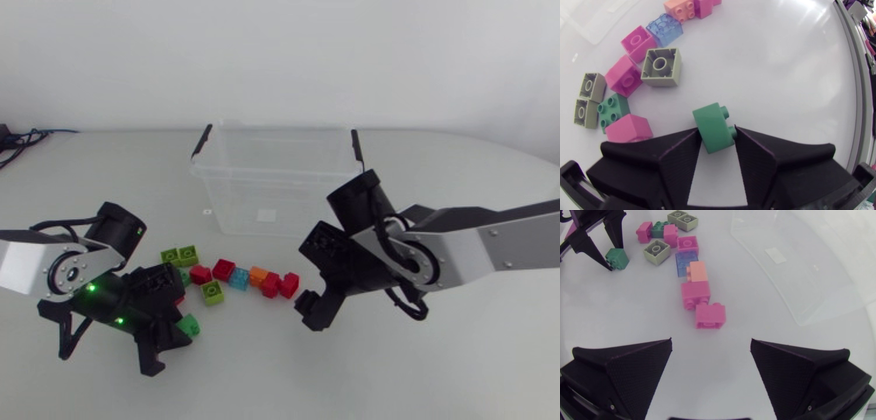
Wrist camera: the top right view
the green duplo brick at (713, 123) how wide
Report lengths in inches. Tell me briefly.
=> The width of the green duplo brick at (713, 123) is 0.8 in.
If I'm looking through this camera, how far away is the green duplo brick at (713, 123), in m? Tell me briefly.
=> In this image, the depth of the green duplo brick at (713, 123) is roughly 0.086 m.
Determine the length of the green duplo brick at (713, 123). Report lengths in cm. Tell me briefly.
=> End to end, the green duplo brick at (713, 123) spans about 3.1 cm.
